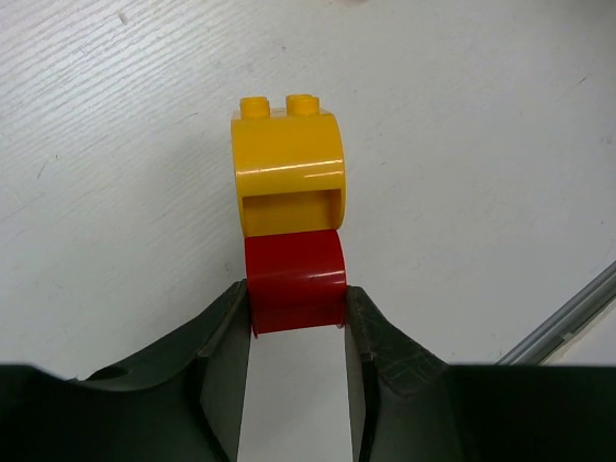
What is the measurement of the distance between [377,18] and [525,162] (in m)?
0.156

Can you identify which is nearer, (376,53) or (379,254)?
(376,53)

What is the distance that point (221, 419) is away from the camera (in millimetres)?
97

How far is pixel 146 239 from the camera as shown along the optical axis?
25.9 cm

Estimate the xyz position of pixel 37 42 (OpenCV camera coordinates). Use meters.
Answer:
(-0.141, -0.099, 0.229)

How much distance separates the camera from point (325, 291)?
138 mm

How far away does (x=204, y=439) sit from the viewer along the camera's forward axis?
8.4 cm

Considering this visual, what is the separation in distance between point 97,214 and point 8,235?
4.7 cm

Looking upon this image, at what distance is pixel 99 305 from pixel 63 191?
7.0cm

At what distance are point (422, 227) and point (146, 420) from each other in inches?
10.89

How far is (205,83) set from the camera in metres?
0.255

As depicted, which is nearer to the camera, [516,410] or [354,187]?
[516,410]

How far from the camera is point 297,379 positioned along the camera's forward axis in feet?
0.993

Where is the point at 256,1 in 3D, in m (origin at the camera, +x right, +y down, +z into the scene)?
(-0.030, -0.134, 0.255)

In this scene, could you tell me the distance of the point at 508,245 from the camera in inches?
13.19

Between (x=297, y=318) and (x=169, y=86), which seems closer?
(x=297, y=318)

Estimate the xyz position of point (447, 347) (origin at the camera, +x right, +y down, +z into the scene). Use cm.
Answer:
(11.0, 9.2, 33.5)

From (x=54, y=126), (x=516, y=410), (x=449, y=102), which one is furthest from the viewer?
(x=449, y=102)

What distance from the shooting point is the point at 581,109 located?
1.093 feet

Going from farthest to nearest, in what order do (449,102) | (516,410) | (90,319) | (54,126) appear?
(449,102), (90,319), (54,126), (516,410)

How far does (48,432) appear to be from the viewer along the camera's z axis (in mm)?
41

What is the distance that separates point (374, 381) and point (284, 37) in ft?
0.780

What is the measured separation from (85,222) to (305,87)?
6.06 inches
